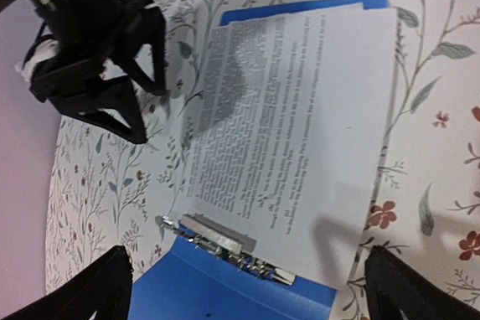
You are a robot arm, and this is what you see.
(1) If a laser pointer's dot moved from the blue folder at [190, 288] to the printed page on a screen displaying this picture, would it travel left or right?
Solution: Right
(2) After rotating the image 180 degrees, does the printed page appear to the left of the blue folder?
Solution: Yes
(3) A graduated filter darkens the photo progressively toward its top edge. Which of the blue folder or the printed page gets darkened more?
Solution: The printed page
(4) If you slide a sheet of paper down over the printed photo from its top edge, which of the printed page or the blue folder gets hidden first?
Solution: The printed page
